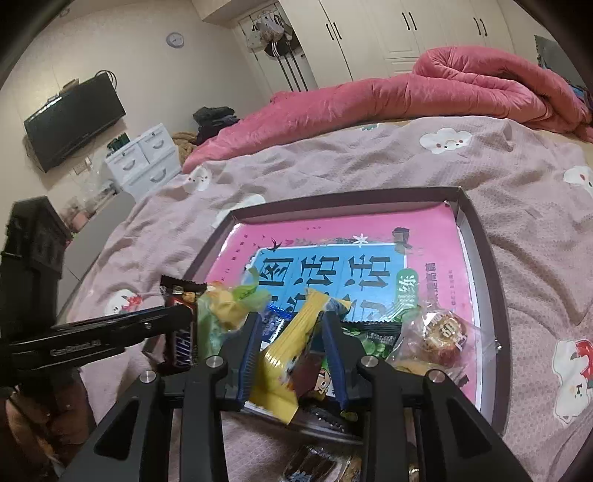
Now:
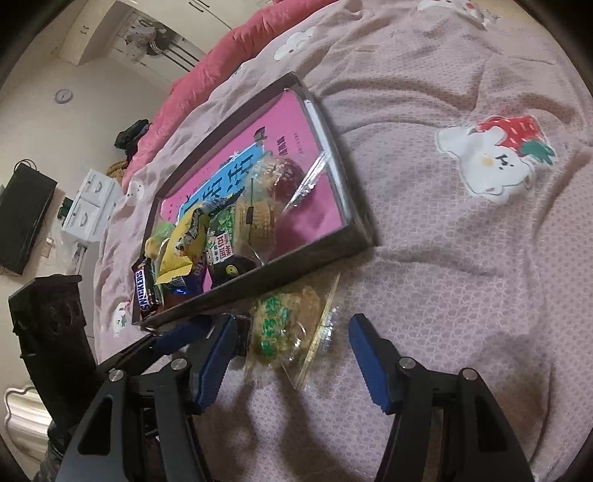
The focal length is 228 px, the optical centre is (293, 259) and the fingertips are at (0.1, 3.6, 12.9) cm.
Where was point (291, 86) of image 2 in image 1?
[451, 202]
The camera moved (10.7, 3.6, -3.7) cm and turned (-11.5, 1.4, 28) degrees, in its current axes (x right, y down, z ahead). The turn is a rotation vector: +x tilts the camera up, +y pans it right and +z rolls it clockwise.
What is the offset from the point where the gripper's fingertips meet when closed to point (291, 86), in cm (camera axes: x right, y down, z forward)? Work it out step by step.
Match in image 1: (451, 202)
Lens distortion: too large to triangulate
Depth ≈ 20.9 cm
Right of the camera ≈ -0.2 cm
Down from the camera ≈ -20.0 cm
Offset = (right, down, depth) − fingertips = (-0.2, -20.0, 20.9) − (0.1, 3.6, 12.9) = (-0.3, -23.6, 8.0) cm
Between the fingers? no
